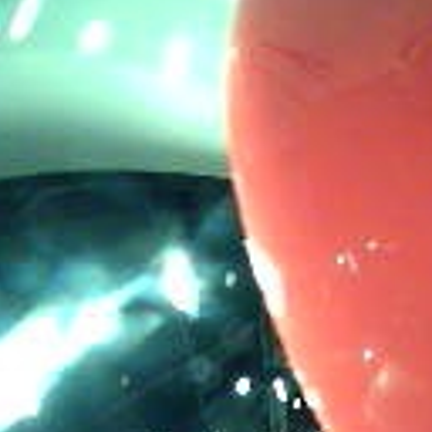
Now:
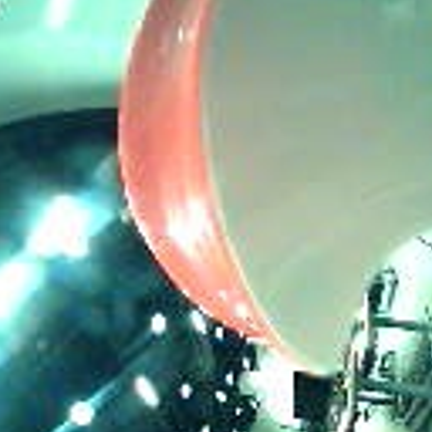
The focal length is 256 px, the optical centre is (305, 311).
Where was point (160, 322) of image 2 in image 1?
[244, 385]
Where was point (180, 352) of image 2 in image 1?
[256, 418]
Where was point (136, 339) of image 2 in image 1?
[219, 396]
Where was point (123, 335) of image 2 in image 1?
[207, 391]
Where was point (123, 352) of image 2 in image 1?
[203, 407]
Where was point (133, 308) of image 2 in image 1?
[221, 367]
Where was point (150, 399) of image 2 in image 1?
out of view
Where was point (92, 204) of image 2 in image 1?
[199, 264]
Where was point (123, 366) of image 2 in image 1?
[200, 420]
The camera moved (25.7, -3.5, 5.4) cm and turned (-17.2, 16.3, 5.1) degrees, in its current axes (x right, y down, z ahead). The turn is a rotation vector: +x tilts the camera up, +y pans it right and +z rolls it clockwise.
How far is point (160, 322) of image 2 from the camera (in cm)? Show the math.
Match in image 1: (244, 385)
Lens distortion: too large to triangulate
Depth by eye ~ 397.1 cm
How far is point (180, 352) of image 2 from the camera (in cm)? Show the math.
Match in image 1: (256, 418)
Lens distortion: too large to triangulate
Depth by eye ~ 455.5 cm
